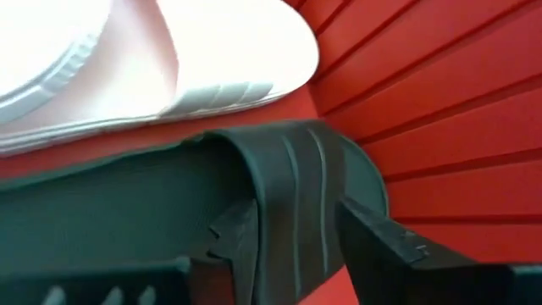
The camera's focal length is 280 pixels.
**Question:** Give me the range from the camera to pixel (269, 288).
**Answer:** 5.1 in

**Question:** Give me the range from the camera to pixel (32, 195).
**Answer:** 5.0 in

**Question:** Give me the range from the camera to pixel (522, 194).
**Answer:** 5.3 in

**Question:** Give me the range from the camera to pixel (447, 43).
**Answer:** 5.6 in

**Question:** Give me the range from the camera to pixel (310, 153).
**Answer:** 6.0 in

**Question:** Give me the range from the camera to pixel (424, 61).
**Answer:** 6.2 in

